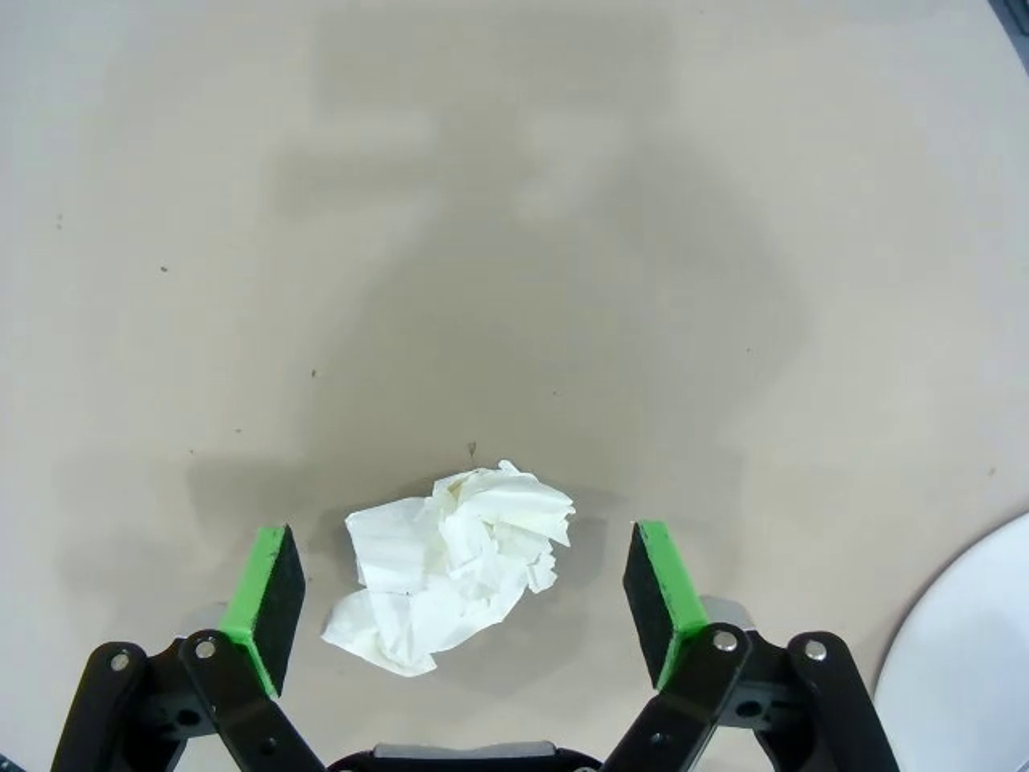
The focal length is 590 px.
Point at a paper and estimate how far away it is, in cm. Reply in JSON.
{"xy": [447, 562], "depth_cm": 12.4}
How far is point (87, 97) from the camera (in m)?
0.10
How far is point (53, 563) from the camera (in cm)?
15.2
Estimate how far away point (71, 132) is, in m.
0.10
